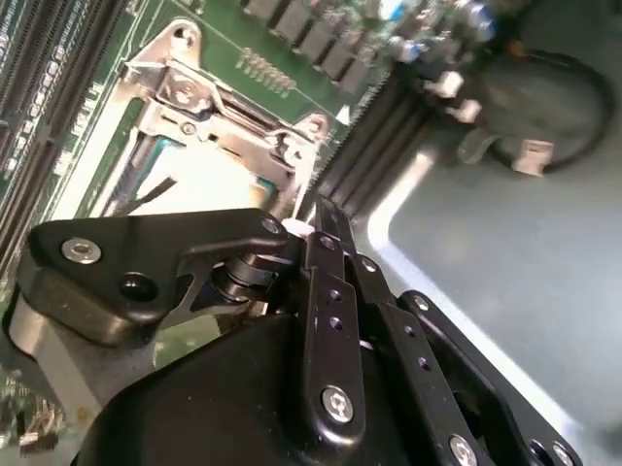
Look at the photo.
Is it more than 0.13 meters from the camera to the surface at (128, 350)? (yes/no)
no

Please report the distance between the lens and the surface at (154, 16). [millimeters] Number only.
100

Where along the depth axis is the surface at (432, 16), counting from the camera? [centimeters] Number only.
14.2

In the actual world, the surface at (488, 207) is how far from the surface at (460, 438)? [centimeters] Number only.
11.9

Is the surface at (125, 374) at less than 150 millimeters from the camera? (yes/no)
yes

